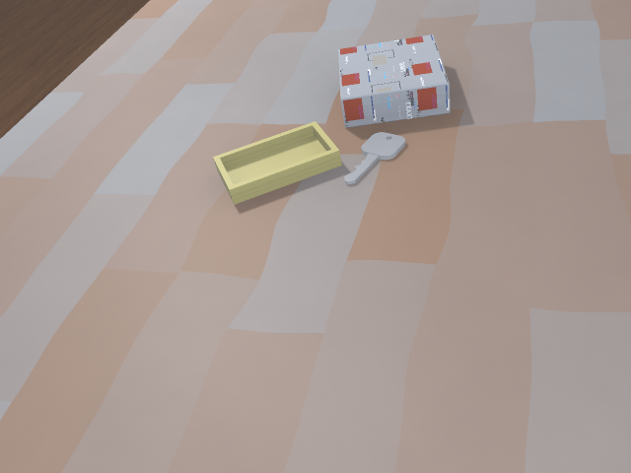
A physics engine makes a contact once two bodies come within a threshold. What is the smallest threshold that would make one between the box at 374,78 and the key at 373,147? ~0.6in
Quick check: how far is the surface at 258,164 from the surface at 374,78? ~4.0in
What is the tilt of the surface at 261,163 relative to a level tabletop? ~0 deg
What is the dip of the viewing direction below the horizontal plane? ~40 deg
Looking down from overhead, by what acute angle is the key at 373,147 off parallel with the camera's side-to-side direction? ~54 deg
